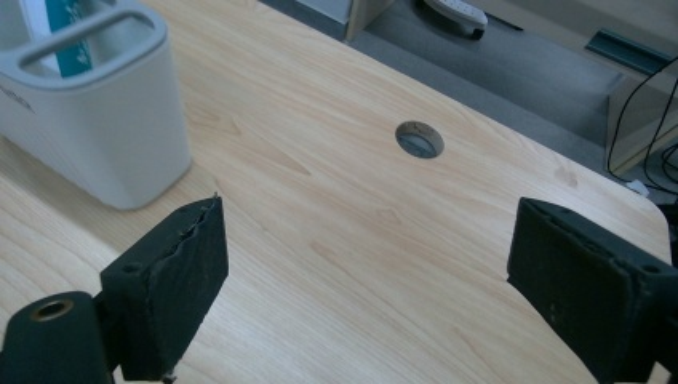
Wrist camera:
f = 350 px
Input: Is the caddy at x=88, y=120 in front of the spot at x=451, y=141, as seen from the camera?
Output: Yes
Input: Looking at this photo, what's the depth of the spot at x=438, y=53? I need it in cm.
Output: 153 cm
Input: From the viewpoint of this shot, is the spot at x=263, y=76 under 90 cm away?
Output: Yes
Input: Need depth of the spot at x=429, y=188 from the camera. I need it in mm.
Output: 308 mm
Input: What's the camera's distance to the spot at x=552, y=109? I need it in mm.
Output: 1465 mm
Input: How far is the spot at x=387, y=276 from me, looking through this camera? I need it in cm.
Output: 25 cm
